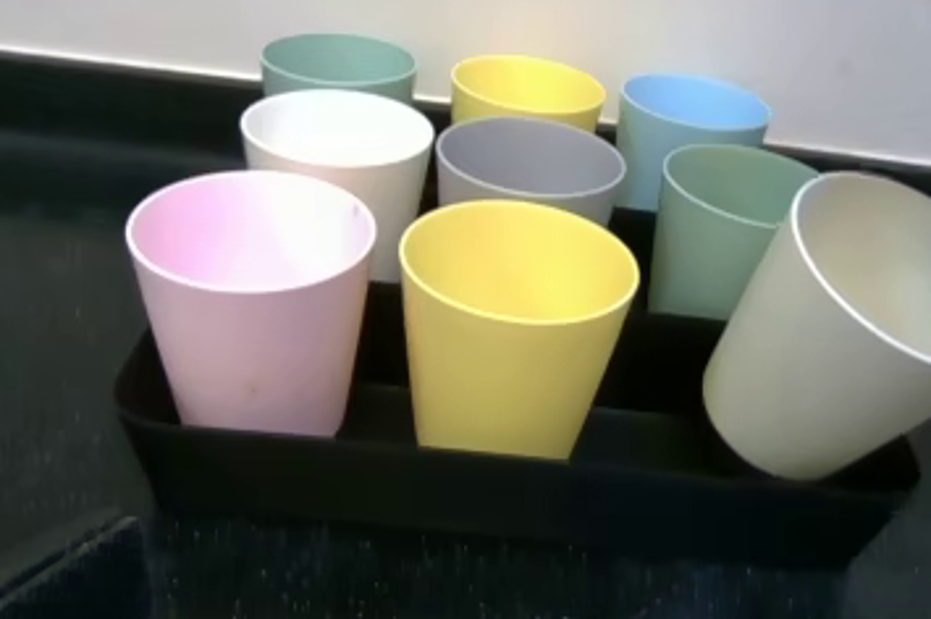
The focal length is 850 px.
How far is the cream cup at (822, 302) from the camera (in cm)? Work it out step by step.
Real size ≈ 7.0 cm
Edge pixels: (773, 234), (913, 428)
Size in pixels = √((913 − 773)² + (428 − 234)²) = 239 px
Distance from the camera = focal length × real size / size in pixels = 850 × 7.0 / 239 = 24.9 cm
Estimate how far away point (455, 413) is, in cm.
27.1
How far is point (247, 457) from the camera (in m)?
0.26
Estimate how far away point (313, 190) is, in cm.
29.5
